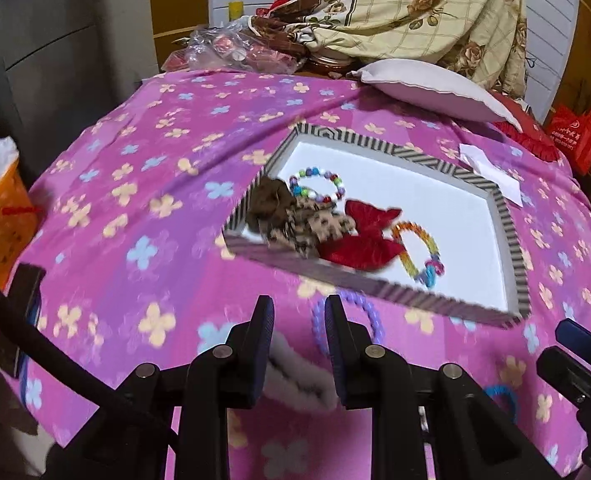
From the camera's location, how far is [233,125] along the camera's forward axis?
0.421 m

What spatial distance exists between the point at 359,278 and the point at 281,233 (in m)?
0.075

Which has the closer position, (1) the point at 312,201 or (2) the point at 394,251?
(2) the point at 394,251

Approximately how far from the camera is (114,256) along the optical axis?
0.241 meters

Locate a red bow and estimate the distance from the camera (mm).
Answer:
[363,236], 249 mm

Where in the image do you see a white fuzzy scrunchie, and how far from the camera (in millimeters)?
(295, 379), 151 millimeters

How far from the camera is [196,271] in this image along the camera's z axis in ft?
0.789

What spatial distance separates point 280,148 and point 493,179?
0.367 m

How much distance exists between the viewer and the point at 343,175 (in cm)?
33.6

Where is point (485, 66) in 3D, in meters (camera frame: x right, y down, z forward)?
(0.745, -0.683, 0.623)

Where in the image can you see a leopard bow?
(300,223)

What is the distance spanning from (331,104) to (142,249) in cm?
43.3

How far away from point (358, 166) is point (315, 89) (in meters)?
0.330

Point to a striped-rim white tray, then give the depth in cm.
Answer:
(505, 223), 26.7 cm

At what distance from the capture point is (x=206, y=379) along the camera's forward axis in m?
0.065

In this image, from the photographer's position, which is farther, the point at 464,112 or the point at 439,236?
the point at 464,112

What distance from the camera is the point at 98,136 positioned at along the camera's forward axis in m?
0.414

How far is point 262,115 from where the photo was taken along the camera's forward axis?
1.455 ft

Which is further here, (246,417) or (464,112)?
(464,112)

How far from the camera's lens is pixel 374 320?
213 mm

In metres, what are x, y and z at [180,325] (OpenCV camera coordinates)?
(-0.104, 0.077, 0.206)

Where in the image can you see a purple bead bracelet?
(369, 310)
